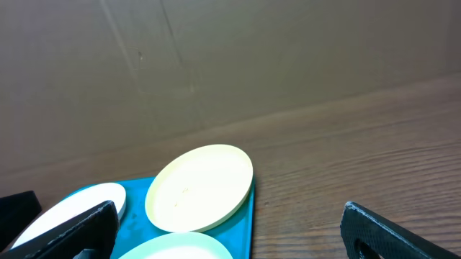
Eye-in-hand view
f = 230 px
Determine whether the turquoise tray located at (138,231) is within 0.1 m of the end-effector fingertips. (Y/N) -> N
